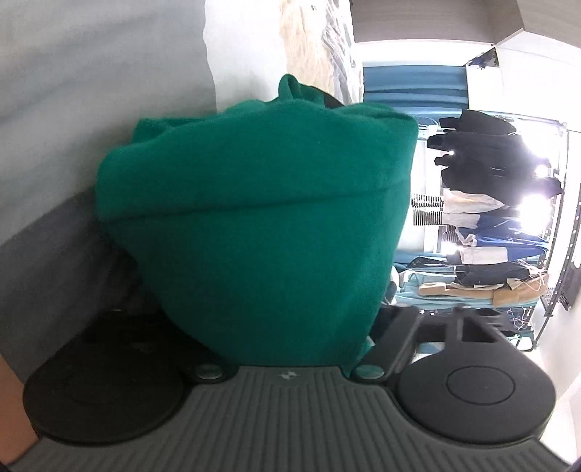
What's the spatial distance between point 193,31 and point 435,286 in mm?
1773 millimetres
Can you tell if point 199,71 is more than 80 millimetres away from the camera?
yes
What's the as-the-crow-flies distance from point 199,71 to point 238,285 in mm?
153 millimetres
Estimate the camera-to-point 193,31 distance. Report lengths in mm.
141 millimetres
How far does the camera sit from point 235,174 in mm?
70 millimetres
